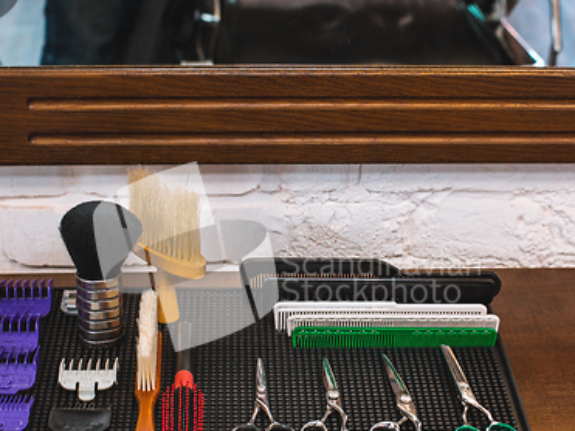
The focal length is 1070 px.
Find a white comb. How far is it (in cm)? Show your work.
Position in the image: (369, 310)
Endpoints: (275, 310), (485, 309)
Apparent size = √((485 − 275)² + (310 − 309)²) = 210 px
Actual size ≈ 18.3 cm
Depth = focal length × actual size ÷ apparent size = 1070 × 18.3 ÷ 210 = 93.2 cm
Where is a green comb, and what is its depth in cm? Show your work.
Position in the image: (391, 337)
Endpoints: (293, 337), (496, 337)
Apparent size = 496 − 293 = 203 px
Actual size ≈ 17.5 cm
Depth = focal length × actual size ÷ apparent size = 1070 × 17.5 ÷ 203 = 92.2 cm
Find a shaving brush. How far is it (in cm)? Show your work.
Position in the image: (99, 265)
Endpoints: (99, 202), (99, 346)
Apparent size = 346 − 202 = 144 px
Actual size ≈ 11.6 cm
Depth = focal length × actual size ÷ apparent size = 1070 × 11.6 ÷ 144 = 86.2 cm
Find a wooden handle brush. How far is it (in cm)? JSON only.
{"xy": [146, 385], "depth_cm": 86.1}
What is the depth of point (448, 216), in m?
1.051
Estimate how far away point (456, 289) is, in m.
0.945
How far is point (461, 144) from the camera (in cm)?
98.2
